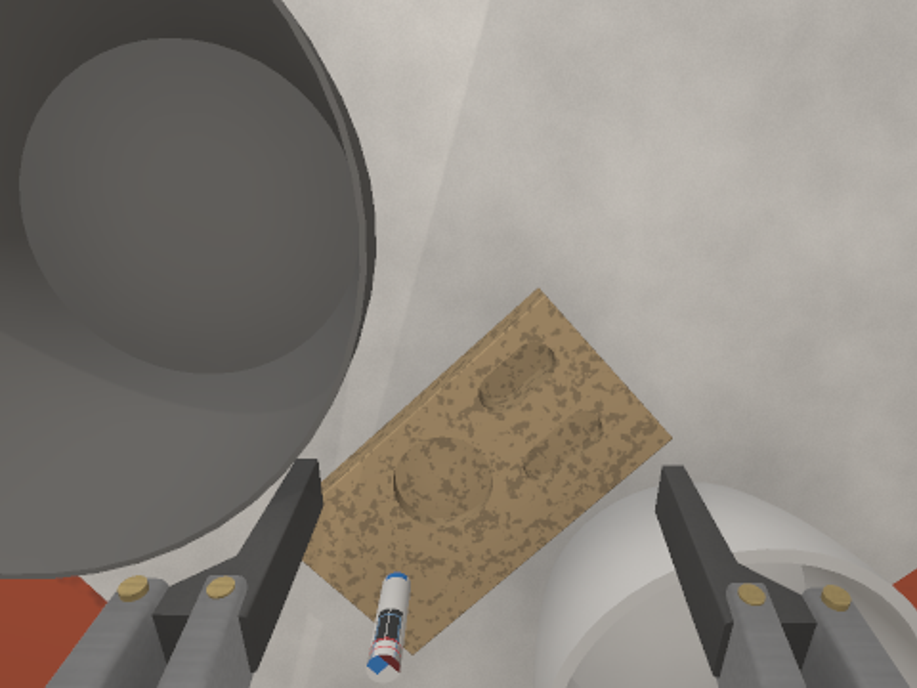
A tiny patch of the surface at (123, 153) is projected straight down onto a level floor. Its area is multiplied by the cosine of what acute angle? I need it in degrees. 0°.
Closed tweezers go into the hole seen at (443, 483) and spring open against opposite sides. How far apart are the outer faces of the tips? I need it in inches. 1.4 in.
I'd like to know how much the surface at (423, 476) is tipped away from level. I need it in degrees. 0°.
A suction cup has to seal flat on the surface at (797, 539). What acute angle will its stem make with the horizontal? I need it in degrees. 2°.
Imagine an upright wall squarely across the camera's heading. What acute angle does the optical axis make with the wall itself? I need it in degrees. 14°.
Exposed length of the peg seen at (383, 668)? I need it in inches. 1.6 in.
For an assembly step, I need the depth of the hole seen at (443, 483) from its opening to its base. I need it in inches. 0.3 in.
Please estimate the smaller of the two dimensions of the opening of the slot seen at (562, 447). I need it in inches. 0.6 in.
